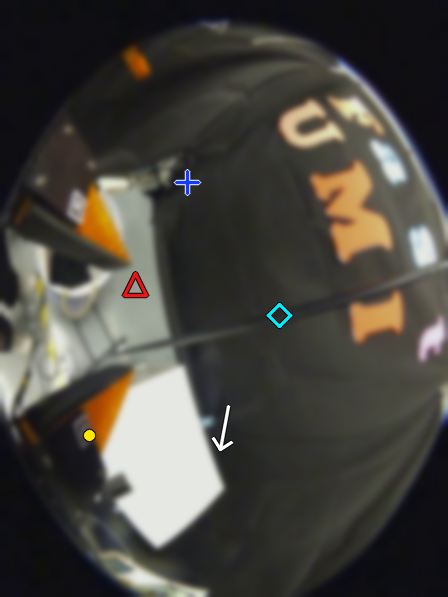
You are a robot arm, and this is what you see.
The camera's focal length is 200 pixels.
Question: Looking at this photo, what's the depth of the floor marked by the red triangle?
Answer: Approximately 122.8 cm

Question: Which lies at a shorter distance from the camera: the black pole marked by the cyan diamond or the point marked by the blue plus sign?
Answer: The black pole marked by the cyan diamond

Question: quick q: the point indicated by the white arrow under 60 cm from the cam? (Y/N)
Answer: N

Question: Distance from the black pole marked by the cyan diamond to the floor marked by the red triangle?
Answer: Approximately 122.3 cm

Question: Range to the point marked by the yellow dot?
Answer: Approximately 5.7 cm

